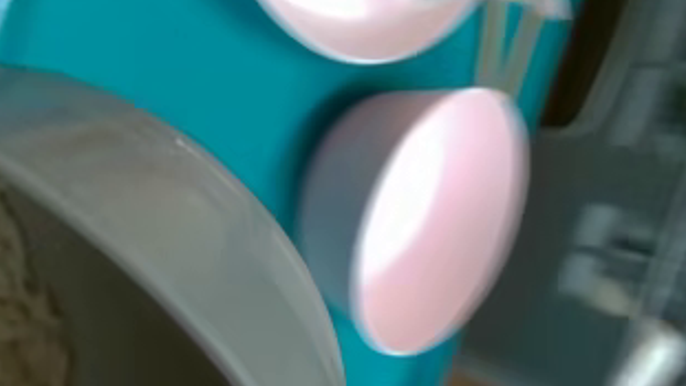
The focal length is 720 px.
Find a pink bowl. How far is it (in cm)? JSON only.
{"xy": [417, 175], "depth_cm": 34.4}
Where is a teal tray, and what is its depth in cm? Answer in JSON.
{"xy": [166, 36], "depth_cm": 23.0}
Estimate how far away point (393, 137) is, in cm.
27.0
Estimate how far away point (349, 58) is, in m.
0.267
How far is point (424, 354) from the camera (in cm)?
42.3
